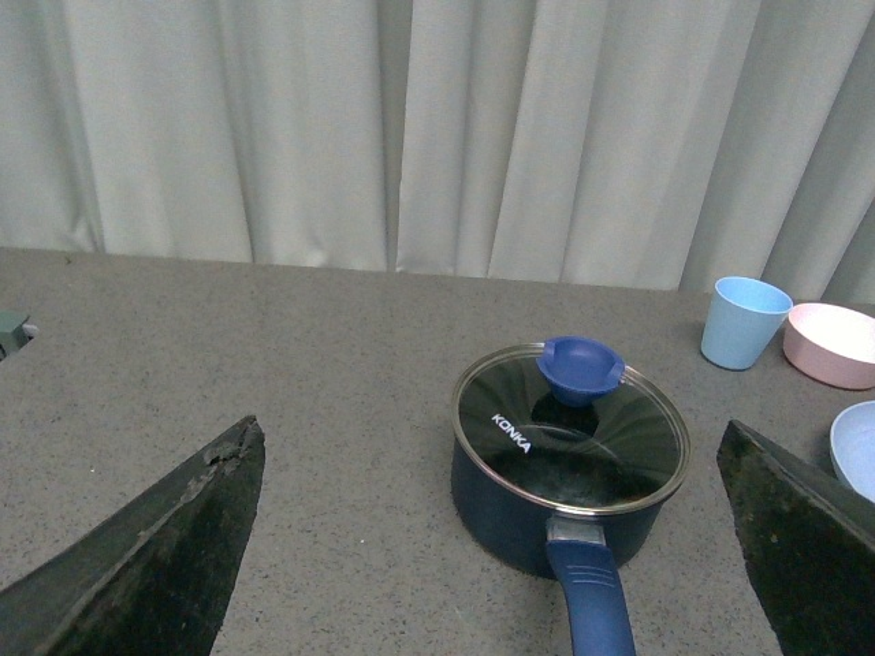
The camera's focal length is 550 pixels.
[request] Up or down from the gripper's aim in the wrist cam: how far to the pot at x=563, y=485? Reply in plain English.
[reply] Around 17.7 cm down, I think.
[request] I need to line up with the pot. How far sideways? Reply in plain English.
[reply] 6.7 cm to the right to line up with the pot.
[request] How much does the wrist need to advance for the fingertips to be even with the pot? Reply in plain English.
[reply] The pot: 16.2 cm.
